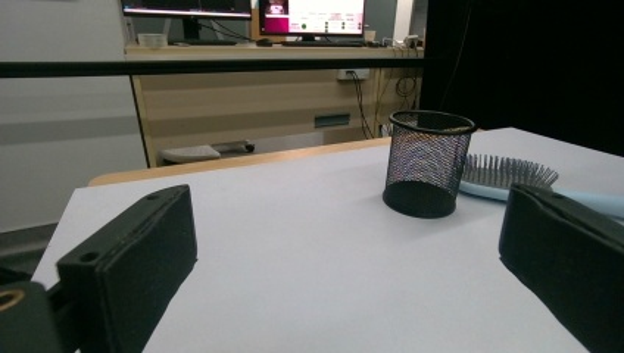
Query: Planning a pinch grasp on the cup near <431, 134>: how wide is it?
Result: about 74 millimetres
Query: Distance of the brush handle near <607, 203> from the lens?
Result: about 358 millimetres
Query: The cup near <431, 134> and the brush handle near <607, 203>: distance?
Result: about 236 millimetres
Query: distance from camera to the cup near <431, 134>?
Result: about 304 millimetres
